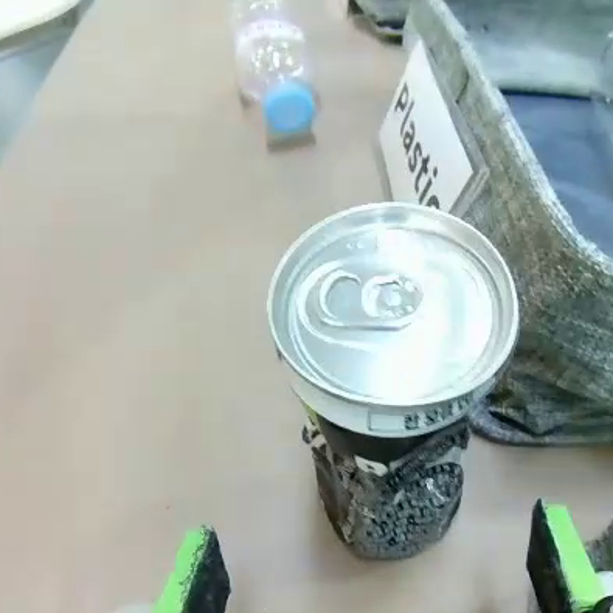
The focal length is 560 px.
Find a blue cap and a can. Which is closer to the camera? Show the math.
Blue cap: pixel (290, 104), depth ≈ 31.5 cm
Can: pixel (393, 306), depth ≈ 11.6 cm
Depths: 11.6 < 31.5
Closer: can
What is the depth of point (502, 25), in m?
0.31
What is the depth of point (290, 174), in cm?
32.9
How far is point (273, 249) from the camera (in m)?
0.30
